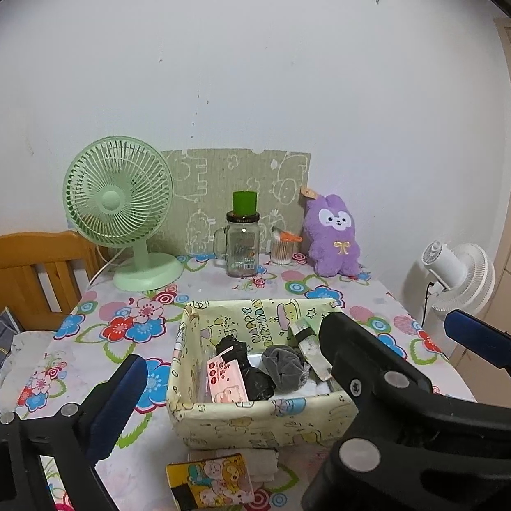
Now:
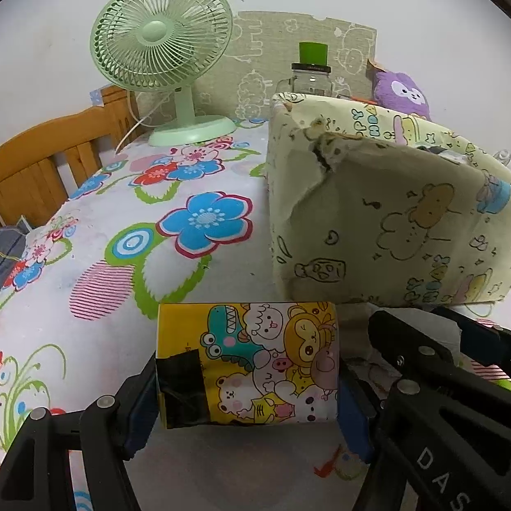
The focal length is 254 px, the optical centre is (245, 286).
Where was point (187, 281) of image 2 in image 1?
[138, 428]
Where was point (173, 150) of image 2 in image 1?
[131, 300]
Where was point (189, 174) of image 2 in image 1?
[141, 334]
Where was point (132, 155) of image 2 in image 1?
[100, 296]
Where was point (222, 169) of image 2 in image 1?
[163, 331]
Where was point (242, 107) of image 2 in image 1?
[190, 243]
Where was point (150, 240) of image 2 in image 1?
hidden
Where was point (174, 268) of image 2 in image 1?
[131, 419]
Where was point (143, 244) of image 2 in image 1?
hidden
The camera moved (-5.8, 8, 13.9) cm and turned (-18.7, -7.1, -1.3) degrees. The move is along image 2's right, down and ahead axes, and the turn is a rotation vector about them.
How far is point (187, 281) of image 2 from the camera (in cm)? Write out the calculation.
In image 1: (138, 428)
Lens distortion: too large to triangulate
Depth ≈ 16.6 cm
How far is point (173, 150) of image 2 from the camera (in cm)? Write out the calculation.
In image 1: (131, 300)
Lens distortion: too large to triangulate
Depth ≈ 35.1 cm
